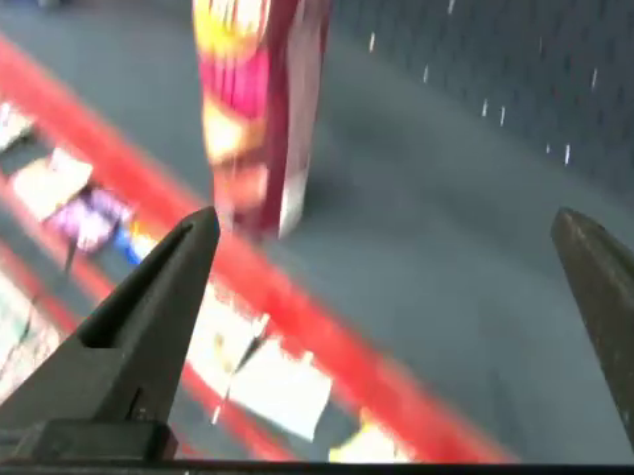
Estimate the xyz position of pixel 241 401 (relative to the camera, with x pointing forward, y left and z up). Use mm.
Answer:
(648, 110, -240)

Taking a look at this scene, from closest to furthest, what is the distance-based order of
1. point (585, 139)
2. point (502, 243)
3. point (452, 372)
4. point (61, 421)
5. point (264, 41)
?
1. point (61, 421)
2. point (264, 41)
3. point (452, 372)
4. point (502, 243)
5. point (585, 139)

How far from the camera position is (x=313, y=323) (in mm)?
280

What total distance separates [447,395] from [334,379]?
7.4 centimetres

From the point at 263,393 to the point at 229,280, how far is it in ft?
1.260

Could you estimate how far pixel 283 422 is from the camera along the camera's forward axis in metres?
0.634

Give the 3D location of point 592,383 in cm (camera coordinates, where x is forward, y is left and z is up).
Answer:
(27.6, -18.2, -9.7)

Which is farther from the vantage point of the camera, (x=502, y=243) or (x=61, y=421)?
(x=502, y=243)

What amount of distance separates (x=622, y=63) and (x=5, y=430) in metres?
0.462

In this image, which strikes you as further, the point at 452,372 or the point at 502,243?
the point at 502,243

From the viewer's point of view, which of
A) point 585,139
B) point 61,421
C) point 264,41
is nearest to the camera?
point 61,421

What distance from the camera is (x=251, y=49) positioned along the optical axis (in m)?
0.174

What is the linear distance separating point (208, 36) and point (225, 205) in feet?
0.347

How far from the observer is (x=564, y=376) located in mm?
276

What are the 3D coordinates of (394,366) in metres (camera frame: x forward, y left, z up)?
(0.263, -0.047, -0.078)

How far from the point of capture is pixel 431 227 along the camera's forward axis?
34.0 cm

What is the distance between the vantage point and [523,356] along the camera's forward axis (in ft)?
0.921

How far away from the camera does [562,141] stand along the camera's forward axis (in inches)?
16.54

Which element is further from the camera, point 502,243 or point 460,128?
point 460,128

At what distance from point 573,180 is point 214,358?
0.539m

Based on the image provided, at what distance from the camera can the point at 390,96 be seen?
451 mm

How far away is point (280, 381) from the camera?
65.4 centimetres

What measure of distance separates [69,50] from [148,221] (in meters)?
0.192
